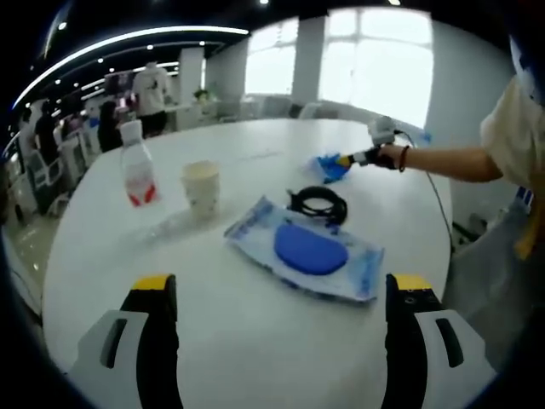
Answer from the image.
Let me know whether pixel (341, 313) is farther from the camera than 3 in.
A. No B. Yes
B
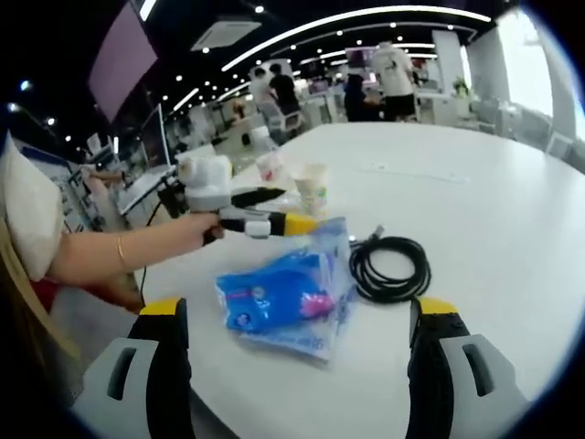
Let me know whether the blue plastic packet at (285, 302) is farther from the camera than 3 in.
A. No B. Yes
B
